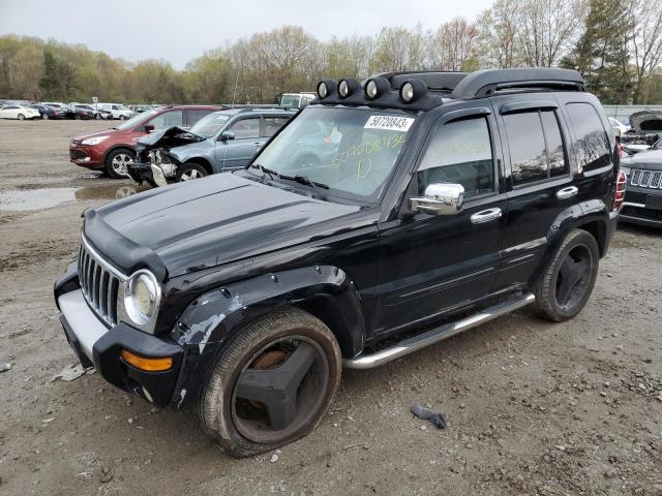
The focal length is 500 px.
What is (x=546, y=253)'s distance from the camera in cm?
392

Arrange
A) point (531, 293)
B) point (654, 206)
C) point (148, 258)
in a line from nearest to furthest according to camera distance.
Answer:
1. point (148, 258)
2. point (531, 293)
3. point (654, 206)

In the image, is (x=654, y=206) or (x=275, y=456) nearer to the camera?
(x=275, y=456)

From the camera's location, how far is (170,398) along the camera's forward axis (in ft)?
7.79

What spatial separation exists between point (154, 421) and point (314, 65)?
7459 centimetres

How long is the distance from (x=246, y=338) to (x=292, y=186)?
4.10 ft

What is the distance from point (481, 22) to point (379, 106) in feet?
173

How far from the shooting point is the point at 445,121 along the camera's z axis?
3.16 meters

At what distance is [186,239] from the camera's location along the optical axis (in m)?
2.56

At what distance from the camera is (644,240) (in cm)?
727

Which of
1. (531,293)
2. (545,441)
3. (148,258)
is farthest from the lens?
(531,293)

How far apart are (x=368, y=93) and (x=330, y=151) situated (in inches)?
19.0

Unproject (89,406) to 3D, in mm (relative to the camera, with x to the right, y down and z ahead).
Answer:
(-1507, 991, 3129)

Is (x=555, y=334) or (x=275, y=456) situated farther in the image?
(x=555, y=334)

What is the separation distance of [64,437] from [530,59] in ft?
174

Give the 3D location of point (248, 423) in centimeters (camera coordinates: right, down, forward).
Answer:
(-45, 96, 274)

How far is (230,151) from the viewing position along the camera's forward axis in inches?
384

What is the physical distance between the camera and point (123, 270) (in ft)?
8.29

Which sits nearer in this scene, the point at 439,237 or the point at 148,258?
the point at 148,258

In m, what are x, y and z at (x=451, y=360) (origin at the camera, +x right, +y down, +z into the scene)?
(0.90, 0.84, 3.76)

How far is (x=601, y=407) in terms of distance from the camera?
10.5 ft

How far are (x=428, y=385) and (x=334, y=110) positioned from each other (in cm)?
208

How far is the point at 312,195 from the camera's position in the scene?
3.13 m
